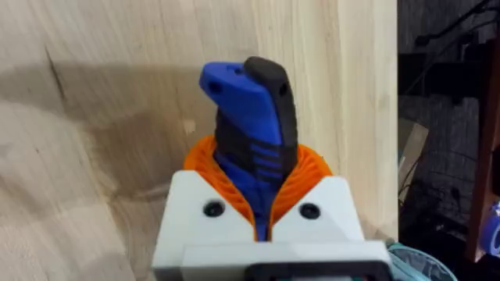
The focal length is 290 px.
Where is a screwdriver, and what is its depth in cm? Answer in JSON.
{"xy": [251, 117], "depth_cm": 15.1}
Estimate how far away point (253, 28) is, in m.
0.223
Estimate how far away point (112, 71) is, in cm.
17.9
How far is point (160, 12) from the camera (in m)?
0.186
